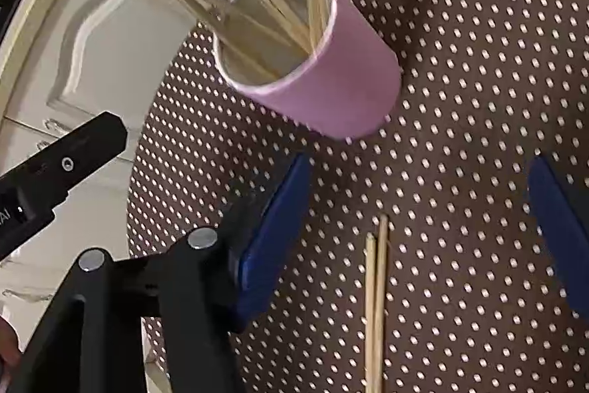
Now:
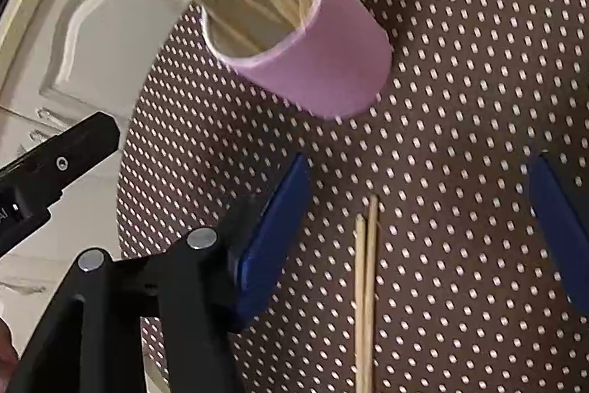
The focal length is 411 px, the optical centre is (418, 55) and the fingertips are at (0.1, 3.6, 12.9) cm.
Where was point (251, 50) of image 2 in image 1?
[264, 77]
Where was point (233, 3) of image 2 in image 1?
[244, 27]
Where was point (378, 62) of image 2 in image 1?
[387, 85]
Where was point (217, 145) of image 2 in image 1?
[228, 163]
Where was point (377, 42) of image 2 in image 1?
[386, 64]
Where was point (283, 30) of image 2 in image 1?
[295, 56]
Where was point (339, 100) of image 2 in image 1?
[350, 122]
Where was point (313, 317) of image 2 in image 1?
[324, 332]
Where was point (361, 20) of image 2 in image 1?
[370, 44]
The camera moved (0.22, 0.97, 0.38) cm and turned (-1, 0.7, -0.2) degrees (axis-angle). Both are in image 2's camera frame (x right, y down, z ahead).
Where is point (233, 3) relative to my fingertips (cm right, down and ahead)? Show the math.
Match in image 1: (244, 27)
Lens distortion: too large to triangulate
Estimated depth ~ 21.3 cm
Right of the camera ~ -10.4 cm
Down from the camera ~ -2.9 cm
From the fingertips = (right, down, depth) - fingertips = (-10.4, -2.9, 21.3) - (0.1, 3.6, 12.9) = (-10.5, -6.5, 8.4) cm
Between the fingers? no
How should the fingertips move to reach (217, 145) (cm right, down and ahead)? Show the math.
Match in image 1: (228, 163)
Lens distortion: too large to triangulate
Estimated depth ~ 29.4 cm
Right of the camera ~ -16.0 cm
Down from the camera ~ 7.2 cm
From the fingertips = (right, down, depth) - fingertips = (-16.0, 7.2, 29.4) - (0.1, 3.6, 12.9) = (-16.1, 3.6, 16.5) cm
Between the fingers? no
